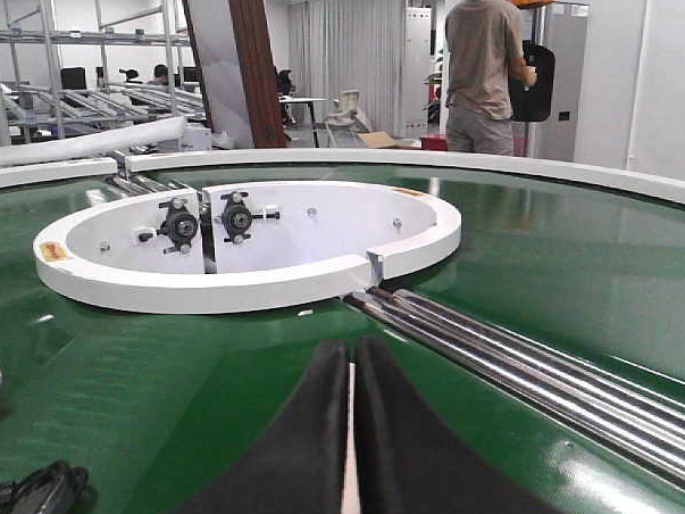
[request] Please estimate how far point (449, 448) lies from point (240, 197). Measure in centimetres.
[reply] 109.6 centimetres.
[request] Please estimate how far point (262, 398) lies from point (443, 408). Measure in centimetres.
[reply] 14.9 centimetres.
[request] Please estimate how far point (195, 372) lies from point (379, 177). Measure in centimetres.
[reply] 102.4 centimetres.
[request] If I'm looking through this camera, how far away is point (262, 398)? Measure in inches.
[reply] 18.7 inches.
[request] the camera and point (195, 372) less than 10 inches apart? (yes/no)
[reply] No.
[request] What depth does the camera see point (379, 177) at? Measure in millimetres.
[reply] 1464 millimetres.
